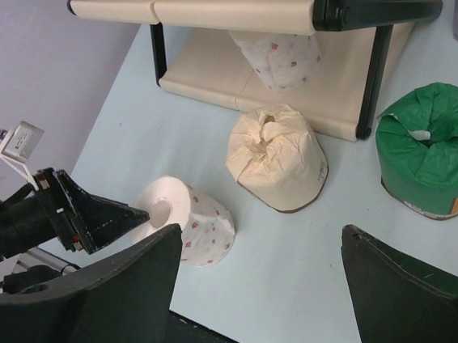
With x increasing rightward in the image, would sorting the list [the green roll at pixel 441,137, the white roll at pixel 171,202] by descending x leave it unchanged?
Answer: yes
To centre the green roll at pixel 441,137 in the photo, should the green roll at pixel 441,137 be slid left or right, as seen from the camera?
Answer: left
